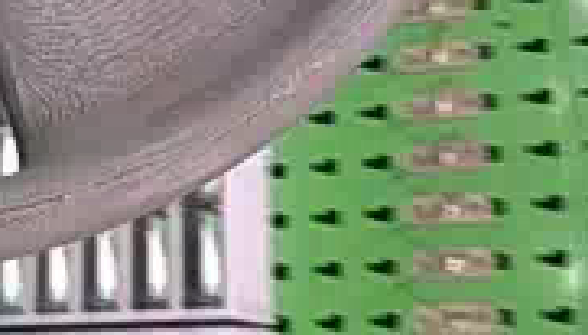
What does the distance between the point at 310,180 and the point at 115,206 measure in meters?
0.57

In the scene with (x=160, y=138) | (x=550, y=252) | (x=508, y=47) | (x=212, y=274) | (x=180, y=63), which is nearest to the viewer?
(x=160, y=138)

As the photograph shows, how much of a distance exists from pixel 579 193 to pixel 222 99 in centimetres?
58.2

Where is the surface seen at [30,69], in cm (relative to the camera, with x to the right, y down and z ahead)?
(-4.9, -1.8, 13.1)

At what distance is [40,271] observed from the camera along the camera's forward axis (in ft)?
1.79

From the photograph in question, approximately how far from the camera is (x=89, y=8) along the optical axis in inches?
5.29

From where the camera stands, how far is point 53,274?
1.784 ft

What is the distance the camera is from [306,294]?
2.161ft

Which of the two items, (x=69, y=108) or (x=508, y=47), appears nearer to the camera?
(x=69, y=108)

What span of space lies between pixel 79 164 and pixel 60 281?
462 millimetres

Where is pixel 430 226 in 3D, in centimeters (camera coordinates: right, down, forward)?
(12.4, 5.5, 65.4)

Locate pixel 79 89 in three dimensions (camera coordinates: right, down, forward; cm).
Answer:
(-4.1, -1.5, 13.2)

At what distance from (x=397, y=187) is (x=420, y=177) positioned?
0.02 m

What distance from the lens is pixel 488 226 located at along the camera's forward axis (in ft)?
2.12

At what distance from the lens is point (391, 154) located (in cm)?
67.8

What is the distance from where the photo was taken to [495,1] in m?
0.70

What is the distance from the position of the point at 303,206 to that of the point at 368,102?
119 millimetres

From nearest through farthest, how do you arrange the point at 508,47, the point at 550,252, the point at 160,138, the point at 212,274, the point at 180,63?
the point at 160,138
the point at 180,63
the point at 212,274
the point at 550,252
the point at 508,47

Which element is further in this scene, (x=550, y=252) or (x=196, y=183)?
(x=550, y=252)

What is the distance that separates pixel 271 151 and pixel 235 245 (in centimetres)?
17.2

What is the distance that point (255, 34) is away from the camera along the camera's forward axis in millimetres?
142

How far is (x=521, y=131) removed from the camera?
663 millimetres

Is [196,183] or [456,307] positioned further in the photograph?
[456,307]
